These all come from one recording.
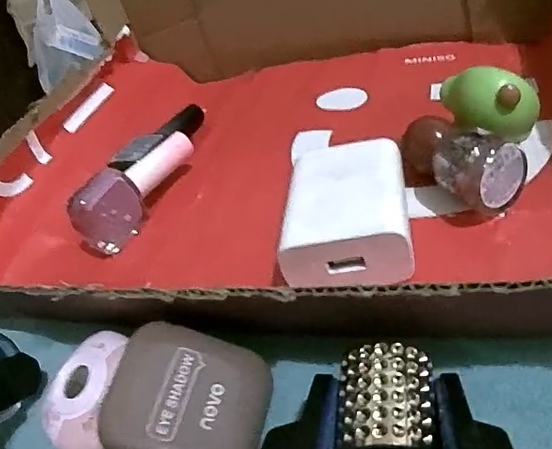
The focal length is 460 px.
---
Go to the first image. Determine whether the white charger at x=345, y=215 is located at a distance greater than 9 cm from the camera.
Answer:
yes
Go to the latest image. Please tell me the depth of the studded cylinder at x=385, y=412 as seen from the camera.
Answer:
approximately 9.6 cm
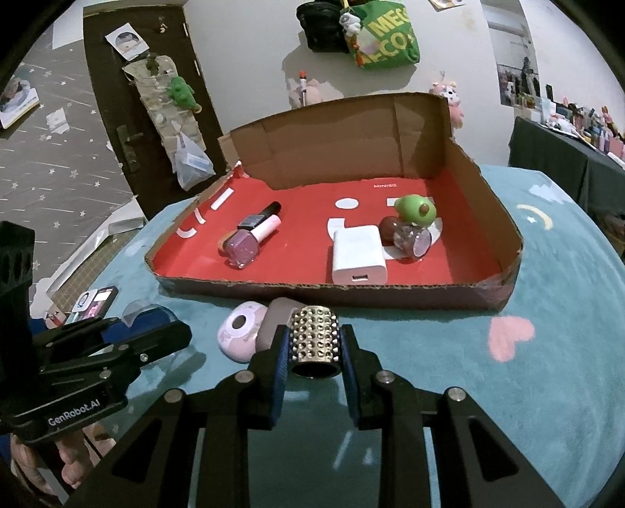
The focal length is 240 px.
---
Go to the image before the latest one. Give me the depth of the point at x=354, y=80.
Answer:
approximately 30.3 cm
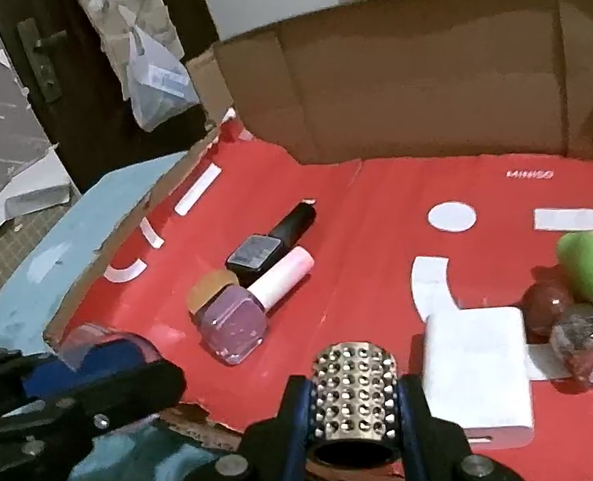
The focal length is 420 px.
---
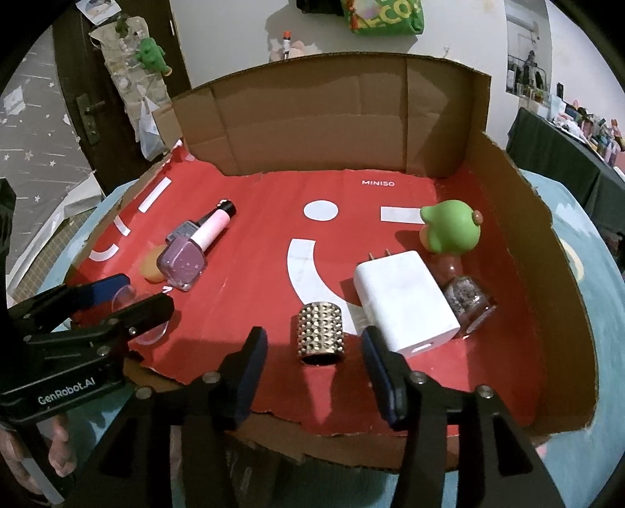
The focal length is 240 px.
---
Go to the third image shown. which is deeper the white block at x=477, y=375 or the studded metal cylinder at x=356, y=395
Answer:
the white block
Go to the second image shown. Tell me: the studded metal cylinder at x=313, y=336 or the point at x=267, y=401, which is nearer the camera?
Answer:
the point at x=267, y=401
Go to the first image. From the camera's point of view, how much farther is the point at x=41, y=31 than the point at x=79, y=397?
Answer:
approximately 92.2 cm
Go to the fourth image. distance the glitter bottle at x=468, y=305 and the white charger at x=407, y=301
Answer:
approximately 3.9 cm
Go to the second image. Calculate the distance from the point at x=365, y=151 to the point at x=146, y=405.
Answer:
approximately 42.7 cm
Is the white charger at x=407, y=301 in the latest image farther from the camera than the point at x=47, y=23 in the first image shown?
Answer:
no
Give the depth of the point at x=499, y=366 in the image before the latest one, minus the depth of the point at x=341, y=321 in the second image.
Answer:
-4.1 cm
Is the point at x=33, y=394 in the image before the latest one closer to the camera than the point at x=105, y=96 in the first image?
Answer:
yes
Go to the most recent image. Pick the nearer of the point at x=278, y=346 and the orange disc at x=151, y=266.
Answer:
the point at x=278, y=346
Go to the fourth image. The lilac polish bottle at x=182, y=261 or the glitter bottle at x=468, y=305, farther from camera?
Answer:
the lilac polish bottle
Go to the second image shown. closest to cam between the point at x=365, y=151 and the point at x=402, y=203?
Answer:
the point at x=402, y=203
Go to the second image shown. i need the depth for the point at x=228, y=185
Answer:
approximately 37.2 cm
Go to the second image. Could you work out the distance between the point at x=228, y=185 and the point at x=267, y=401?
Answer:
approximately 37.9 cm
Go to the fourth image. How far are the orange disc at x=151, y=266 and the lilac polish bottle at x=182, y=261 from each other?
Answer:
approximately 4.6 cm
